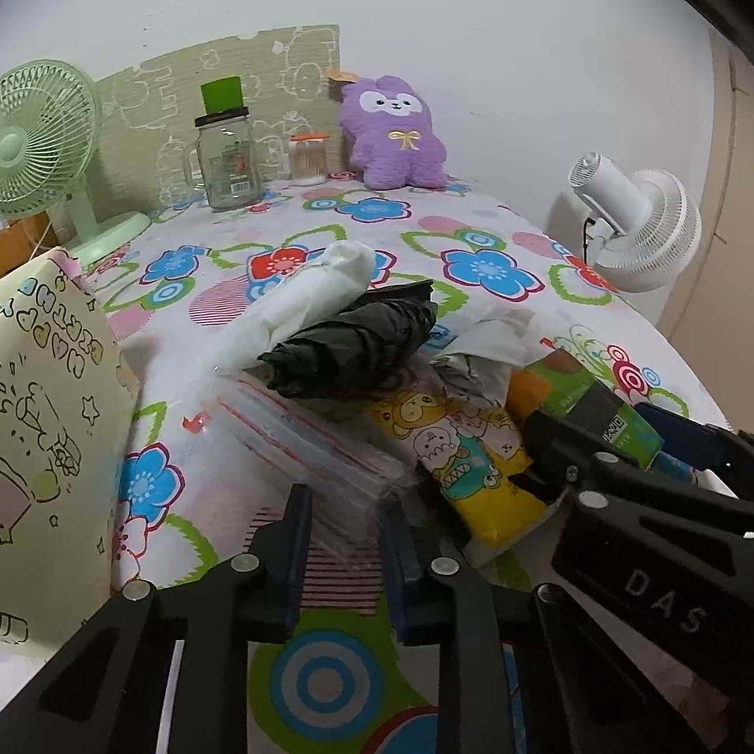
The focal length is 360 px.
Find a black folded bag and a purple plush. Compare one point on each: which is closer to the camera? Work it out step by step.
Black folded bag: at (355, 348), depth ≈ 11.7 cm
Purple plush: at (395, 137), depth ≈ 37.1 cm
Depths: 11.7 < 37.1
Closer: black folded bag
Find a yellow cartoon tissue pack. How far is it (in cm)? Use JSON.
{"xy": [471, 464], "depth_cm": 11.4}
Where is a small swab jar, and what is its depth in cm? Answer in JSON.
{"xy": [308, 160], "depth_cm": 42.5}
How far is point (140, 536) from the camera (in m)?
0.127
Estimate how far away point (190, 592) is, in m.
0.068
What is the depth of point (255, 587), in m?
0.071
